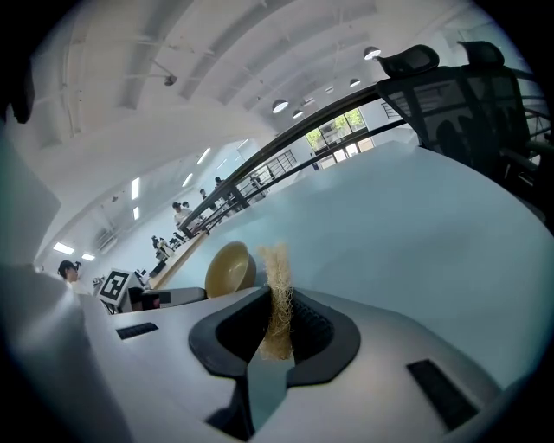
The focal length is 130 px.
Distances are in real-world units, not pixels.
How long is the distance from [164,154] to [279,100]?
11.276 feet

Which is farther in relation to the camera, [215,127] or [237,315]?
[215,127]

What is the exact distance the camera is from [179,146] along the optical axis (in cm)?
235.0

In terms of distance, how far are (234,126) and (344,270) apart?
16.568 feet

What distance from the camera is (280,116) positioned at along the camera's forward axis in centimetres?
503.1

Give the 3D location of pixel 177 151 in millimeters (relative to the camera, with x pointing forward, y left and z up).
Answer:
(2340, 2233, 1599)

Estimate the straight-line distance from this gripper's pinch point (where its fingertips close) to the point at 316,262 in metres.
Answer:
0.121

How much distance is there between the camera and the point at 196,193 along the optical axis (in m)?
5.809

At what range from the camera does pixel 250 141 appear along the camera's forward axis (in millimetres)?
5000

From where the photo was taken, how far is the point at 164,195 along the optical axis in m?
4.535

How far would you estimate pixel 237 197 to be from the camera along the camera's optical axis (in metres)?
1.106

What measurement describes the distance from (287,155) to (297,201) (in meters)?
6.698

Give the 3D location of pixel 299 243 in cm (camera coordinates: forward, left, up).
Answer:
(26.7, -4.7, -4.4)

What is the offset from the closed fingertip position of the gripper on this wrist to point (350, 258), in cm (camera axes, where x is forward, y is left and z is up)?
(6.5, -11.4, 0.1)

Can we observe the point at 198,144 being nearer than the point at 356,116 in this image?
Yes

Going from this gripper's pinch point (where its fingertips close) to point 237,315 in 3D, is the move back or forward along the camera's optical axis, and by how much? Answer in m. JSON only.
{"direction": "back", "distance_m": 0.040}

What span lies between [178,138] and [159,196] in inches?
135.11

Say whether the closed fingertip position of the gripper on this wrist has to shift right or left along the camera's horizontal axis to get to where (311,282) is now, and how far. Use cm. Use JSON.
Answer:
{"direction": "right", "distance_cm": 5.8}

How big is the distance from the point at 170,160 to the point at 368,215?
11.357 feet

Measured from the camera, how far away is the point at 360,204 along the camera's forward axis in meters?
0.243

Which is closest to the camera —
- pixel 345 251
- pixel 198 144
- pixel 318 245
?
pixel 345 251

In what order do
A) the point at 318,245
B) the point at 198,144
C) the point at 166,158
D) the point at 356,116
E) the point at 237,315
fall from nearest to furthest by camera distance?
1. the point at 237,315
2. the point at 318,245
3. the point at 166,158
4. the point at 198,144
5. the point at 356,116

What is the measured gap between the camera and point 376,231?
0.568 feet

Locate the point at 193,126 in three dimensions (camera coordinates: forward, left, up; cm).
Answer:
(255.3, 210.7, 243.2)

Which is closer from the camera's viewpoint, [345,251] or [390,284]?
[390,284]

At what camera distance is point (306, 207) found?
37.7cm

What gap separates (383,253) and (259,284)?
0.707ft
